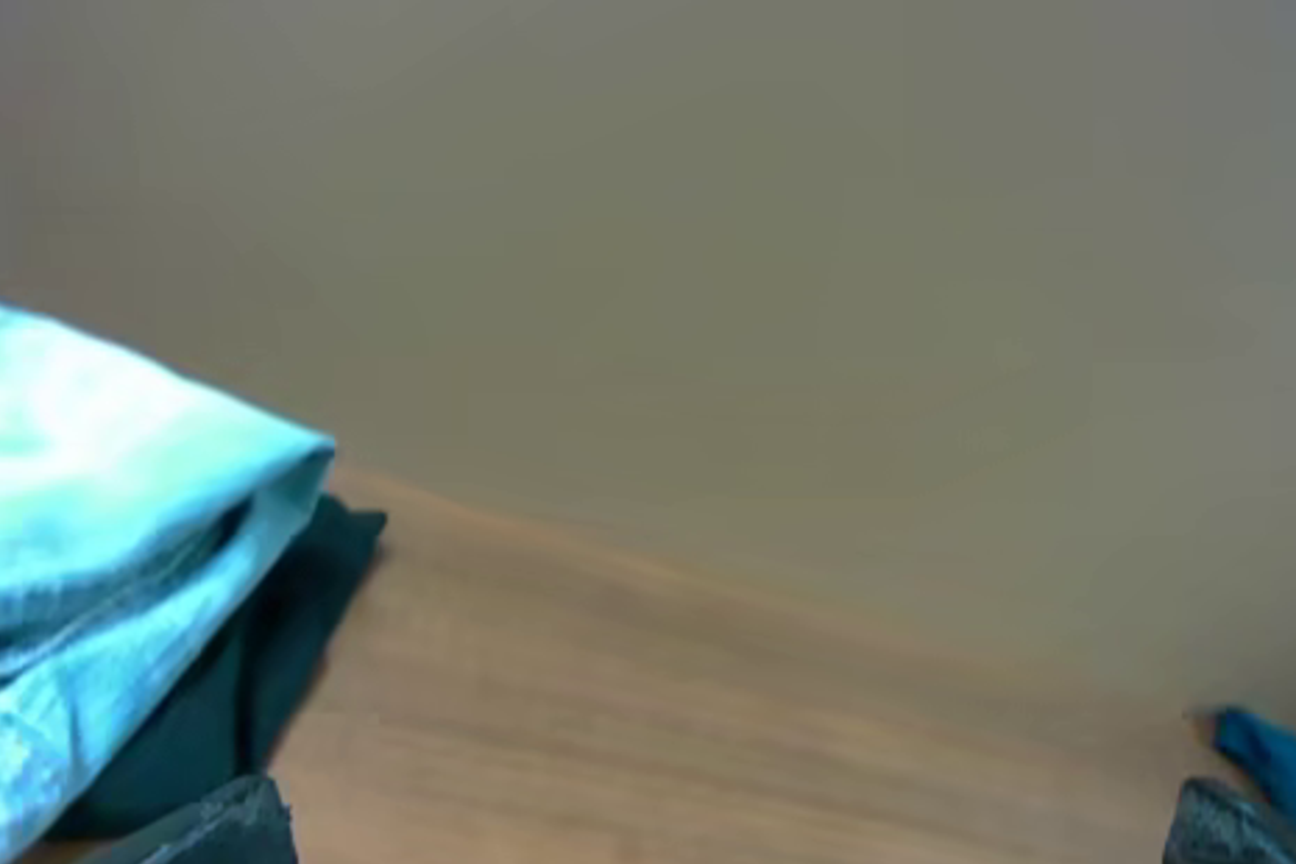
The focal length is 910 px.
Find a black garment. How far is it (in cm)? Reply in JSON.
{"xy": [207, 737], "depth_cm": 32.3}
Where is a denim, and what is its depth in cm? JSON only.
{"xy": [82, 497], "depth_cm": 34.6}
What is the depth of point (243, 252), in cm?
53.8
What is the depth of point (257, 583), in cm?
39.2
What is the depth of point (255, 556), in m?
0.386
